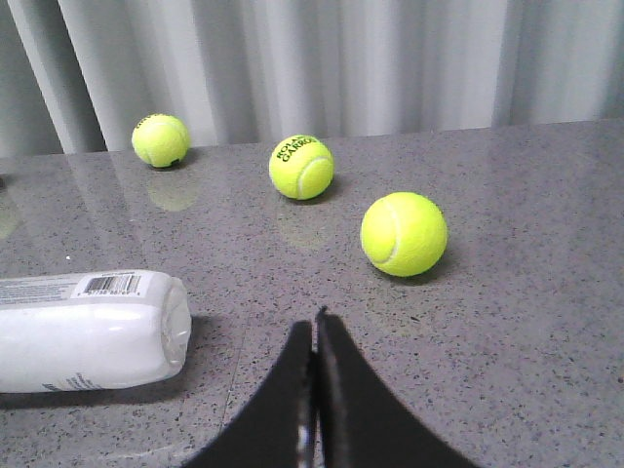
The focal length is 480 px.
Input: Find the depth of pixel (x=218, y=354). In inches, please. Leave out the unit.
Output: 13.2
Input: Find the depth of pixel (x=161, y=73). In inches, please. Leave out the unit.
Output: 25.7
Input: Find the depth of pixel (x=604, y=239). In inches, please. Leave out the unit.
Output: 16.0
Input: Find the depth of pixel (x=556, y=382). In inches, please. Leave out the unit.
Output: 11.5
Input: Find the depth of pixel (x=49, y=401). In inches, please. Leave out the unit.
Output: 12.4
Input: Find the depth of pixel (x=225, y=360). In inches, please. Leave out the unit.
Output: 13.0
